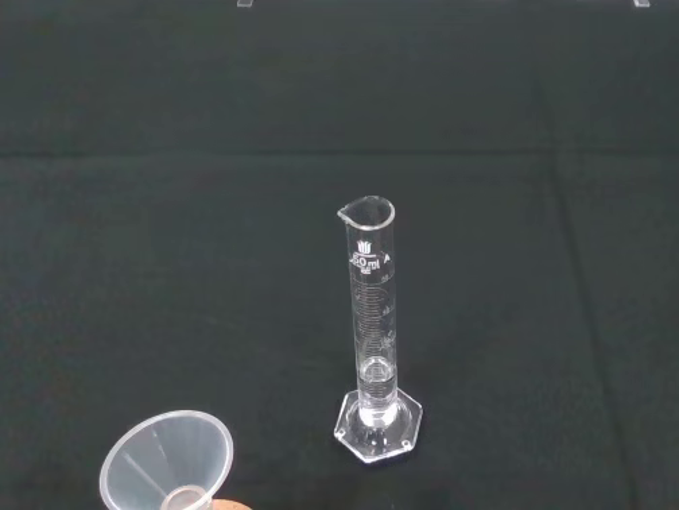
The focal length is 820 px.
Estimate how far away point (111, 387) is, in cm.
58.8
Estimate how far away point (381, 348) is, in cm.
50.7
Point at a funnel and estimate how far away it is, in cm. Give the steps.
Position in the image: (171, 462)
Opposite edges: (105, 460), (231, 460)
Apparent span = 231 - 105 = 126 px
Real span ≈ 6.0 cm
Depth = focal length × real span / apparent span = 820 × 6.0 / 126 = 39.0 cm
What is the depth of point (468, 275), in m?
0.68
